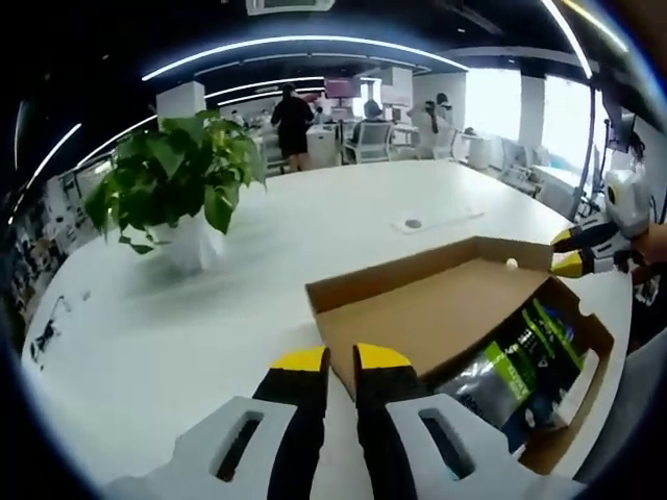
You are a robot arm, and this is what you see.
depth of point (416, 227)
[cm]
Approximately 47.7 cm
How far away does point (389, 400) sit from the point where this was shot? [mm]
Approximately 61 mm
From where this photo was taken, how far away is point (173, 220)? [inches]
Approximately 10.8 in
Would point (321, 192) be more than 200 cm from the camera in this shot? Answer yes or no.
No
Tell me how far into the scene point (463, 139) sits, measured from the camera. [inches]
Approximately 147.4 in
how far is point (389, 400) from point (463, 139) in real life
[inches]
Approximately 199.9 in
